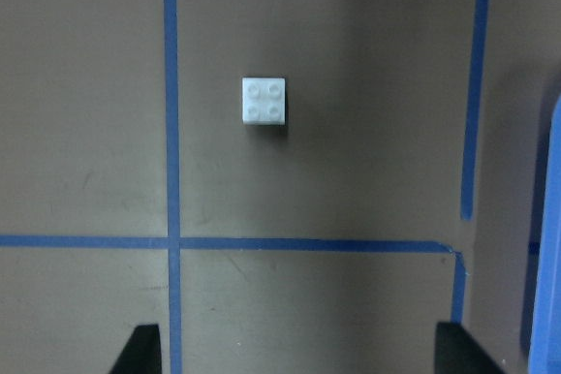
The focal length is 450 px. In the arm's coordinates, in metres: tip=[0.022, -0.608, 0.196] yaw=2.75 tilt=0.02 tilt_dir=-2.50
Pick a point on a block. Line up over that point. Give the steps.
Block: pixel (264, 93)
Going straight down, the gripper lands at: (279, 211)
Error right in the picture ~ -0.011 m
Error up in the picture ~ 0.096 m
Picture right, in the arm's axes = (cos(yaw), sin(yaw)) = (cos(2.75), sin(2.75)) = (-0.924, 0.382)
Picture up, in the arm's axes = (-sin(yaw), cos(yaw)) = (-0.382, -0.924)
Move = error right * picture right + error up * picture up = -0.011 * (-0.924, 0.382) + 0.096 * (-0.382, -0.924) = (-0.027, -0.093) m
Target = tip + move = (0.022, -0.608) + (-0.027, -0.093) = (-0.005, -0.701) m
Distance to move = sqrt((-0.027)**2 + (-0.093)**2) = 0.097 m
Already lined up (within 0.02 m)? 0.097 >= 0.02, so no
